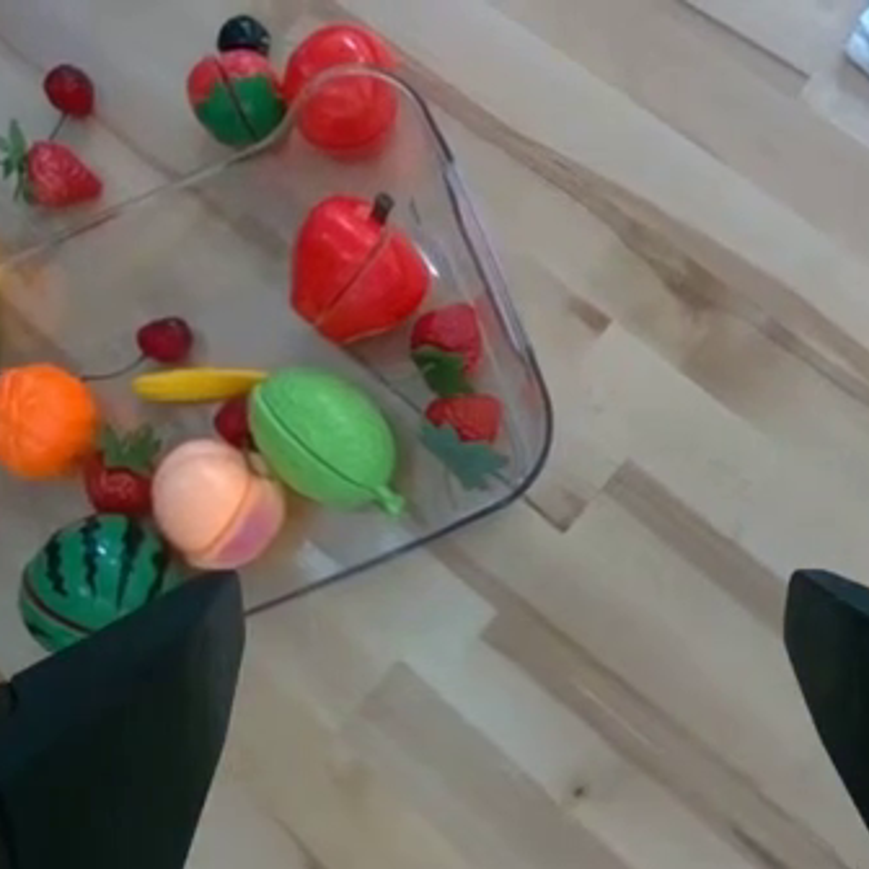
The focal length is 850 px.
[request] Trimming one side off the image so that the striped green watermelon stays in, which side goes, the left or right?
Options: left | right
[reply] right
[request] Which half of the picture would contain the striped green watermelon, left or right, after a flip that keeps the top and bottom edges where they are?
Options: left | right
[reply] right
